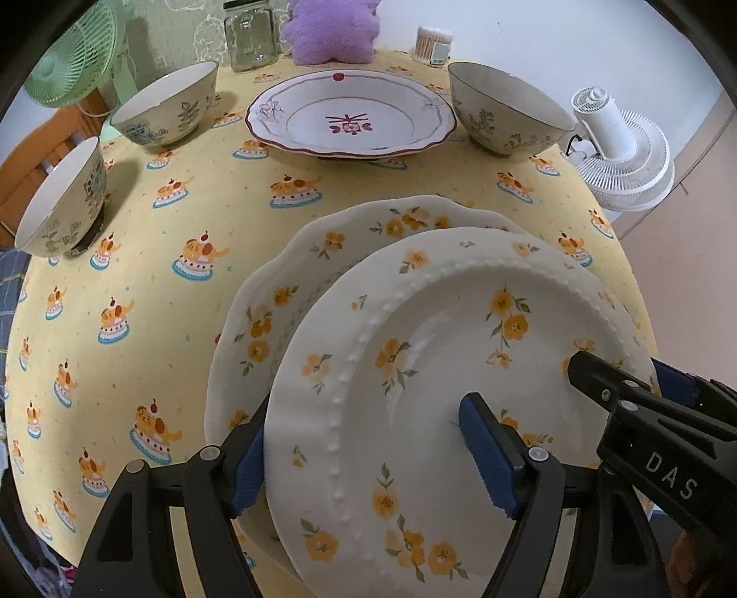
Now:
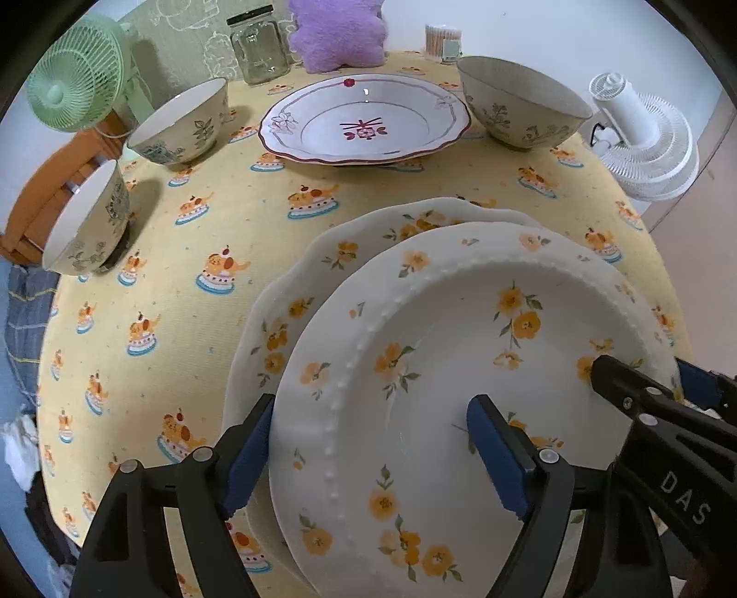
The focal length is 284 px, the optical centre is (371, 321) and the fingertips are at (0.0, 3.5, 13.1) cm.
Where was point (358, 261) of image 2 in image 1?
[344, 252]
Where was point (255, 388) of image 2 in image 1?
[238, 377]
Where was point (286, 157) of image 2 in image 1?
[273, 145]
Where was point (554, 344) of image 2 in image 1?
[541, 345]
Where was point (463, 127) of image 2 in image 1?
[448, 130]
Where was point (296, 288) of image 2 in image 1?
[282, 276]
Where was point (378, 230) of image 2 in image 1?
[365, 222]
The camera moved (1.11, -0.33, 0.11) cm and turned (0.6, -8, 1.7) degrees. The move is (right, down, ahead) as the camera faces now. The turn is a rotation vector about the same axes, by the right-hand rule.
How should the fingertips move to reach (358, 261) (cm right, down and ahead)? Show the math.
Match in image 1: (344, 252)
Lens distortion: small
Without the rotation = (344, 252) rotated by (-0.6, 8, -1.7) degrees = (382, 256)
Parallax in x = 382 - 358 = 24 px
Pixels from centre = 382 - 371 = 11 px
Depth = (focal length · move right - pixels from centre · move ahead) / parallax = (284 · 1.11 - 11 · 0.11) / 24 = (315.24 - 1.21) / 24 = 314.03 / 24 = 13.1 cm
Right of the camera = (x - centre x) · depth / focal length = (358 - 371) · 13.1 / 284 = -0.6 cm
Down from the camera = (y - centre y) · depth / focal length = (261 - 321) · 13.1 / 284 = -2.8 cm
Offset = (right, down, depth) - fingertips = (-0.6, -2.8, 13.1) - (0.0, 3.5, 13.1) = (-0.6, -6.3, 0.0) cm
Would the fingertips close on that exact spot? no
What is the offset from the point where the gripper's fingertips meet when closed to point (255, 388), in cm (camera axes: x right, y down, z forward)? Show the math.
Match in image 1: (238, 377)
Lens distortion: small
Without the rotation = (238, 377) rotated by (-0.6, 8, -1.7) degrees = (285, 380)
Parallax in x = 285 - 255 = 30 px
Pixels from centre = 285 - 371 = -86 px
Depth = (focal length · move right - pixels from centre · move ahead) / parallax = (284 · 1.11 - (-86) · 0.11) / 30 = (315.24 - (-9.46)) / 30 = 324.7 / 30 = 10.8 cm
Right of the camera ≈ -4.8 cm
Down from the camera ≈ 2.8 cm
Offset = (right, down, depth) - fingertips = (-4.8, 2.8, 10.8) - (0.0, 3.5, 13.1) = (-4.8, -0.7, -2.3) cm
Would the fingertips close on that exact spot? maybe
